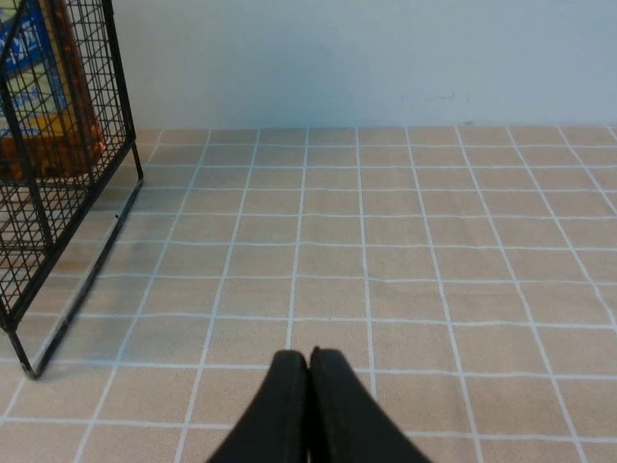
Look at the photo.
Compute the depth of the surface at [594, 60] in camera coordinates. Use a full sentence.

In camera coordinates, the surface at [594, 60] has a depth of 0.579 metres.

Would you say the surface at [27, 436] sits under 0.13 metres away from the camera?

no

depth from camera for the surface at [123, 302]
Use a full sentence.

The camera is separated from the surface at [123, 302] by 0.391 metres.

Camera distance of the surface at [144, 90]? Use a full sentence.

From the look of it, the surface at [144, 90] is 0.588 metres from the camera.

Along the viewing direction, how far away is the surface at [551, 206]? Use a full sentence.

From the look of it, the surface at [551, 206] is 0.489 metres from the camera.

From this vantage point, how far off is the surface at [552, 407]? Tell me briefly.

The camera depth at the surface at [552, 407] is 0.314 metres.

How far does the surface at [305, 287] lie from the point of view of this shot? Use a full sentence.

In this image, the depth of the surface at [305, 287] is roughly 0.402 metres.

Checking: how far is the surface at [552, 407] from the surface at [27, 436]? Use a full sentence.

The estimated distance from the surface at [27, 436] to the surface at [552, 407] is 0.276 metres.

